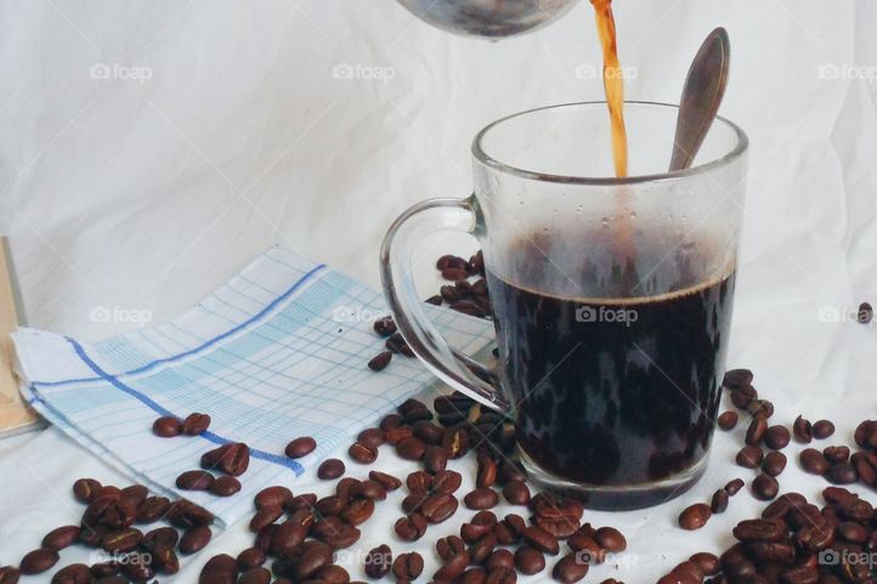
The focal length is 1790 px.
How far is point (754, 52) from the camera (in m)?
0.778
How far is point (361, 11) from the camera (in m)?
0.778
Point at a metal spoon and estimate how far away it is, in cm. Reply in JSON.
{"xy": [700, 97], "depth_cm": 54.8}
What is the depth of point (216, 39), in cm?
77.6
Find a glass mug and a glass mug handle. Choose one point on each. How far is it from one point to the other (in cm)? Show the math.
Glass mug: at (593, 295), depth ≈ 50.5 cm
Glass mug handle: at (412, 302), depth ≈ 54.0 cm
Difference in the image plane ≈ 5.4 cm
Depth difference = 54.0 - 50.5 = 3.5 cm
Distance = √(difference in the image plane² + depth difference²) = √(5.4² + 3.5²) = 6.4 cm
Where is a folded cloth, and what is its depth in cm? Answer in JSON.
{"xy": [235, 375], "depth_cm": 60.8}
